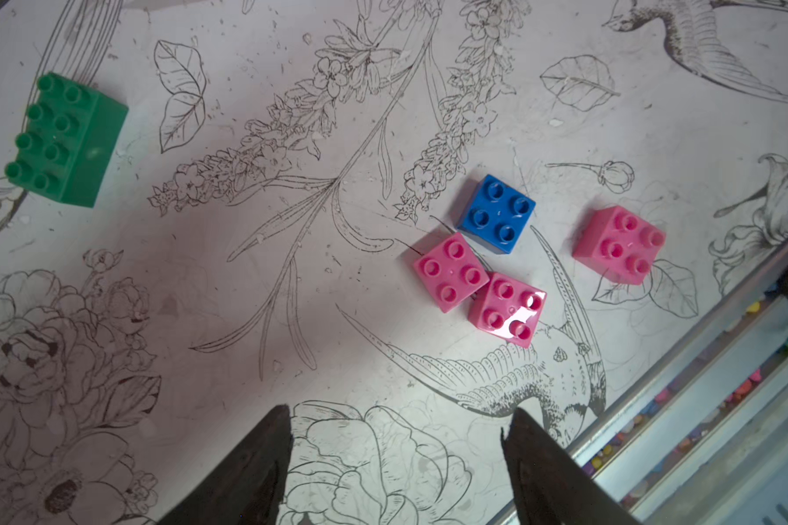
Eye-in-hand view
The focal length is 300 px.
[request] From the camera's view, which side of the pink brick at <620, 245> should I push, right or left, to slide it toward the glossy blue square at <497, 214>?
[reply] Right
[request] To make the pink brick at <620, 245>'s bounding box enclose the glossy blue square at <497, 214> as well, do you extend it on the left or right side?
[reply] Left
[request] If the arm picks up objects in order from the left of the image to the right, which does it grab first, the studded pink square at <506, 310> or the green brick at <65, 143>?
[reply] The green brick
